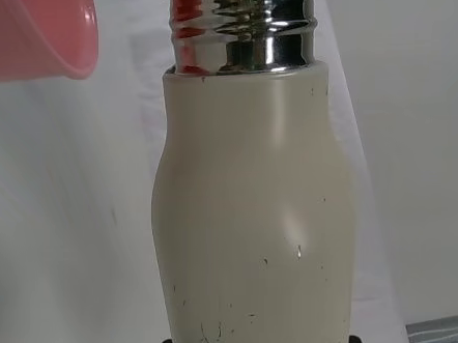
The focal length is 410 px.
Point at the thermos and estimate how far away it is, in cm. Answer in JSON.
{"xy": [253, 245], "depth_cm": 11.9}
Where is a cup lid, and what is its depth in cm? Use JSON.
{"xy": [16, 26], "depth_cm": 9.0}
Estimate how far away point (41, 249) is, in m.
0.241
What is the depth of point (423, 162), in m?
0.763
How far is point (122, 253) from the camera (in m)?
0.385
